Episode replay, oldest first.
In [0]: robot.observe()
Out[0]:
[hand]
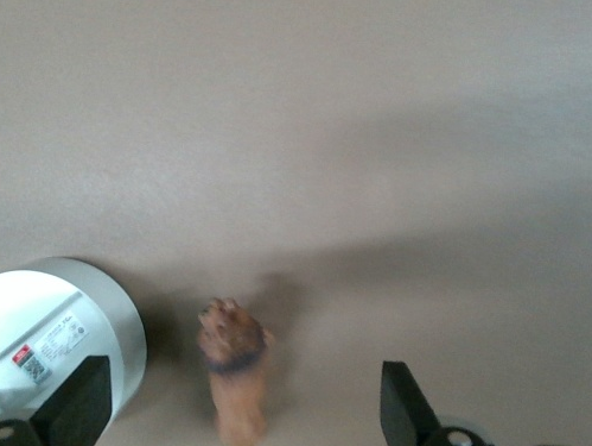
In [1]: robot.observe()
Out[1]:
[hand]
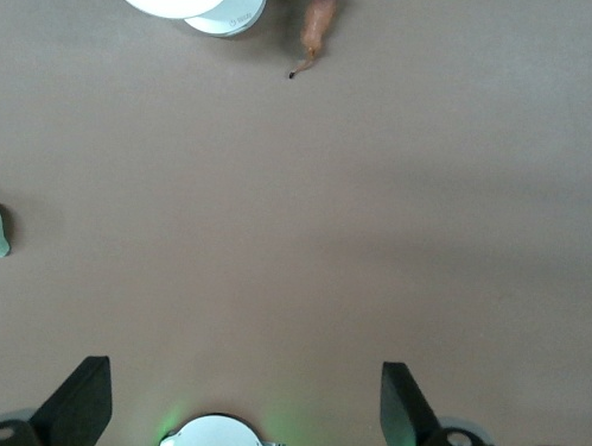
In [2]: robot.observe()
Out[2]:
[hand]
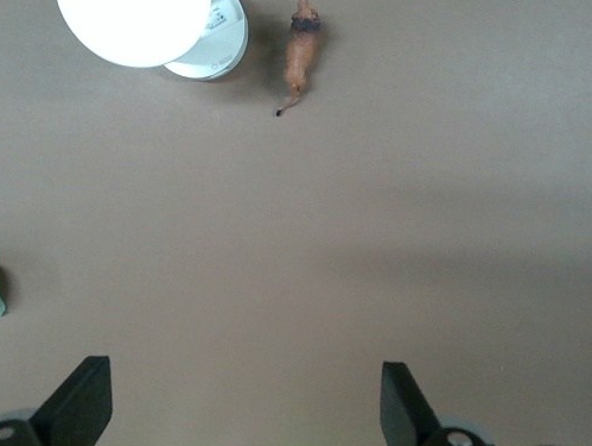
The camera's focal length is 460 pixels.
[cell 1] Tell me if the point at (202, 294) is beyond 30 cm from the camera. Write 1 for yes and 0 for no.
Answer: 1
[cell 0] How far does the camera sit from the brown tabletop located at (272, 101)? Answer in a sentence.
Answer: I'd estimate 27.8 cm.
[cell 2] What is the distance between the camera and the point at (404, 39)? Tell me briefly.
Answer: 56.1 cm.
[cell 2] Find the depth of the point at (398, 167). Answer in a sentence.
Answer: It's 59.5 cm away.
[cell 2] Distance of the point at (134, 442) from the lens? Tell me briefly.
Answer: Roughly 68.5 cm from the viewpoint.
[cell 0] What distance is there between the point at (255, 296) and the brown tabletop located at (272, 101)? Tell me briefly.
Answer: 12.2 cm or so.
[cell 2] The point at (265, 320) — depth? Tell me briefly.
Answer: About 64.0 cm.
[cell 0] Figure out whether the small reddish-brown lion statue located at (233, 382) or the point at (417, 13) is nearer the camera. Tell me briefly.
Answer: The small reddish-brown lion statue located at (233, 382), I think.
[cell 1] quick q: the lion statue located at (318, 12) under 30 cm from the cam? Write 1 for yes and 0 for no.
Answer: 0
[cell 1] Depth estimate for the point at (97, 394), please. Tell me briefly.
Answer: Roughly 14.0 cm from the viewpoint.
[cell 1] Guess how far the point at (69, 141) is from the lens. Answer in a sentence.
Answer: That's 60.7 cm.
